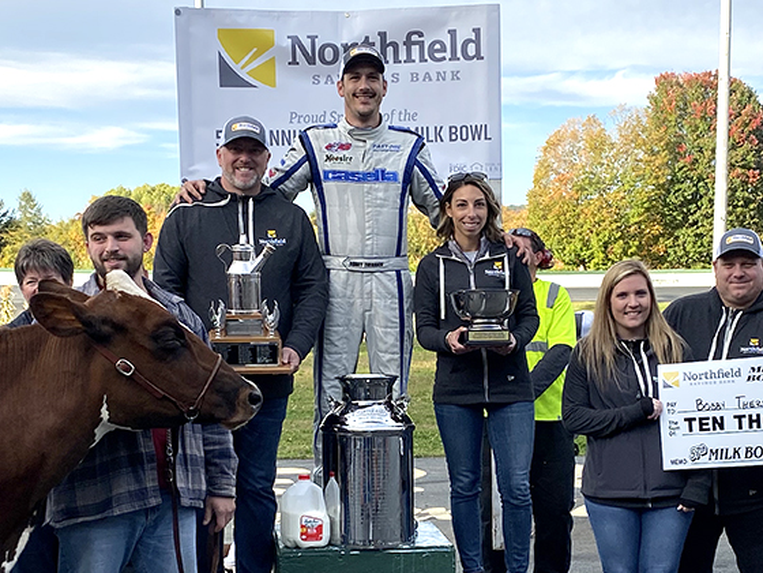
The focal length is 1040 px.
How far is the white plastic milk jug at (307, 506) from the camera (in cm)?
481.6
